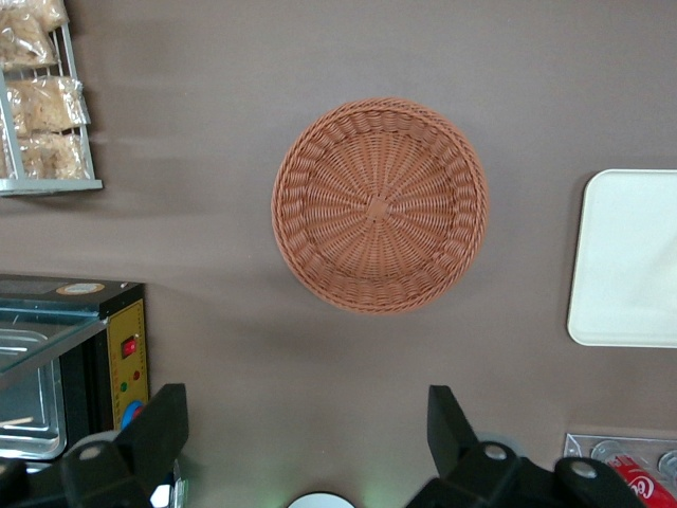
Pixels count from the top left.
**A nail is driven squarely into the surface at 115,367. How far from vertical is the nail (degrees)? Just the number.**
88

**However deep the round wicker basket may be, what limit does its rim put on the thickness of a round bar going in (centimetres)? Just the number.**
27.4

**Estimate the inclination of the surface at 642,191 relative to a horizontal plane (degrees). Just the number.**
0

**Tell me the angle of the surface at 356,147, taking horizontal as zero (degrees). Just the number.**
5

